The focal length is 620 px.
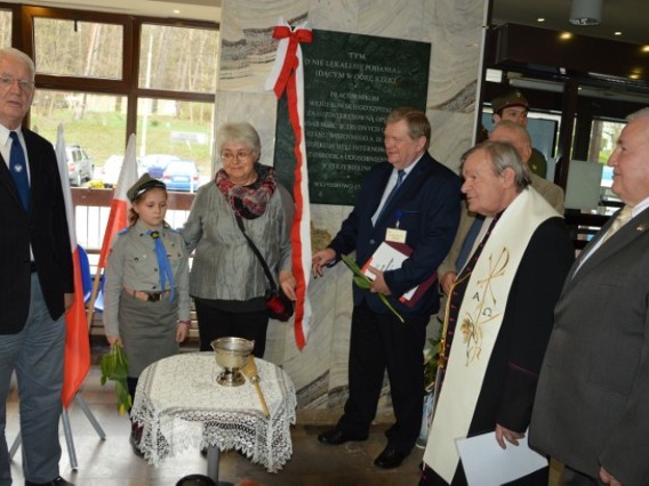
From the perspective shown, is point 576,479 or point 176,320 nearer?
point 576,479

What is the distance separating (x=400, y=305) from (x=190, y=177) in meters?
3.02

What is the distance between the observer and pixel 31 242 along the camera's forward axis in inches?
93.7

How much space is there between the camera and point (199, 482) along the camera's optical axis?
79.4 inches

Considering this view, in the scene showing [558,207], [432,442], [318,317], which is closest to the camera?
[432,442]

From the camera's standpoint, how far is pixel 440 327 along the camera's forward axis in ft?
11.9

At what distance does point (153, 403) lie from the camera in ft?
6.85

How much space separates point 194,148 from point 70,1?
58.6 inches

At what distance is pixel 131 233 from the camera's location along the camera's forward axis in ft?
9.58

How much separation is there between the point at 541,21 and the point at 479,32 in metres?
2.31

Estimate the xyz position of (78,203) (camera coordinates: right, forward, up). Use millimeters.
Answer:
(-1997, 5001, 319)

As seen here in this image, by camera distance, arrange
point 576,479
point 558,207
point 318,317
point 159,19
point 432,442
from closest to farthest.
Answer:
point 576,479
point 432,442
point 558,207
point 318,317
point 159,19

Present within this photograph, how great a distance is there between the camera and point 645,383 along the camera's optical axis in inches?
59.3

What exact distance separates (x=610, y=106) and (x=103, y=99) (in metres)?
3.90

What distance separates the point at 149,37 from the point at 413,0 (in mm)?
2704

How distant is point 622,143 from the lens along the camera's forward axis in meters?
1.73

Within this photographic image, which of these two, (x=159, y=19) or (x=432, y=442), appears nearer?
(x=432, y=442)

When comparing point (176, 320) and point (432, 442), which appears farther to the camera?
point (176, 320)

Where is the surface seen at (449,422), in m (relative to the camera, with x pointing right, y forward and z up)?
(0.45, 2.24, -0.65)

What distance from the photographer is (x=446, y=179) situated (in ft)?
9.65

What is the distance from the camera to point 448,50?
11.5ft

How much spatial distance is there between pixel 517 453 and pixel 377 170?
159 cm

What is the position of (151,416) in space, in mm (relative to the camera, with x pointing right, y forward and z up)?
(-589, 2100, -593)
